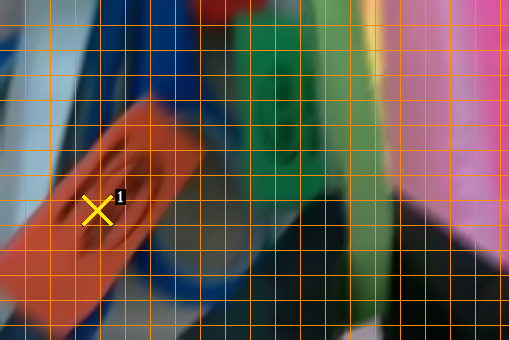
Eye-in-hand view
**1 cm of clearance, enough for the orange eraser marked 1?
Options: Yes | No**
No

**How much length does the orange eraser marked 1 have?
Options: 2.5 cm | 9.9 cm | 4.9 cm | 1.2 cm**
4.9 cm

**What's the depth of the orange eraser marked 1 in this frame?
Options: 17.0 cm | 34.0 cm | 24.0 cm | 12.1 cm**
12.1 cm

